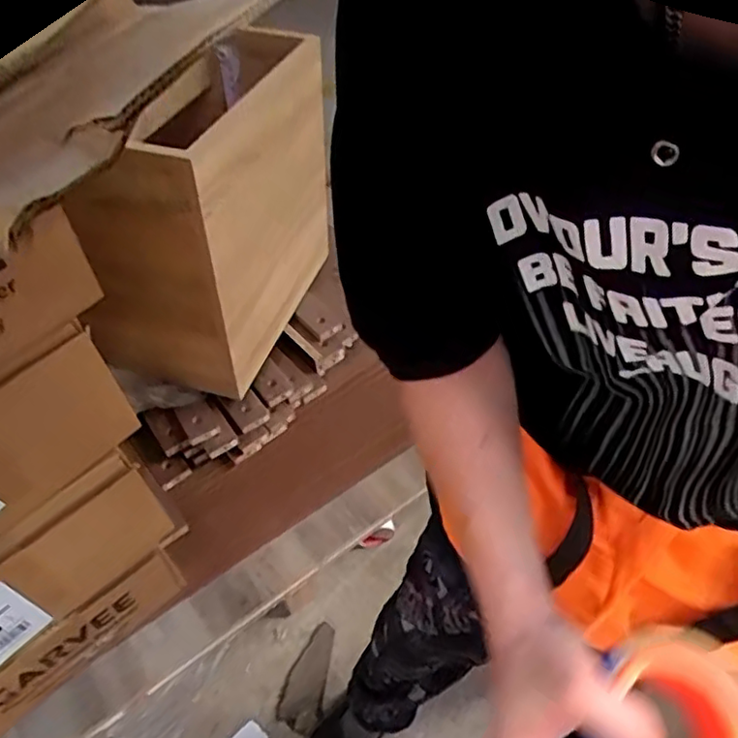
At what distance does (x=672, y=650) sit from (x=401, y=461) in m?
0.96

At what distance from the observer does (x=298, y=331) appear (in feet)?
3.56

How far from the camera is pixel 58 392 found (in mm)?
528

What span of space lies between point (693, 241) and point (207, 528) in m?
0.90

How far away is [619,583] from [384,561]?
0.84 m

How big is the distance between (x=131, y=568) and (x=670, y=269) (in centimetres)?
67.0

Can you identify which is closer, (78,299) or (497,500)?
(497,500)

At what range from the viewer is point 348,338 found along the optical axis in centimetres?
108.6

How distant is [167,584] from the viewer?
79.8 cm

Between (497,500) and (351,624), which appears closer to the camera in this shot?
(497,500)

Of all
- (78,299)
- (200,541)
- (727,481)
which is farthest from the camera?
(200,541)

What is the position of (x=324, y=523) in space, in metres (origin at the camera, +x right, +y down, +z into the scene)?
(-0.086, 0.301, 1.207)

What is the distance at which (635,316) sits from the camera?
27.9 centimetres

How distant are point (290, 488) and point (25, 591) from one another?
1.793 ft

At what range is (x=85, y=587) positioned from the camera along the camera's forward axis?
0.66 metres

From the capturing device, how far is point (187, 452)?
3.114ft

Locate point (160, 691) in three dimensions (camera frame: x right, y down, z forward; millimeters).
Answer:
(-374, 578, 1108)

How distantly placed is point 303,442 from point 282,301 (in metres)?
0.24

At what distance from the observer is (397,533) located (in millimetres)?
1314

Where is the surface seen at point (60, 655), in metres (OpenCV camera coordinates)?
(-0.352, 0.326, 0.706)

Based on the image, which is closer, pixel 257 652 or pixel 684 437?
pixel 684 437

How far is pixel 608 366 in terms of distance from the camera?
13.38 inches

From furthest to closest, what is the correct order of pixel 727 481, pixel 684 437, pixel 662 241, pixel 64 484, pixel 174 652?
1. pixel 174 652
2. pixel 64 484
3. pixel 684 437
4. pixel 727 481
5. pixel 662 241
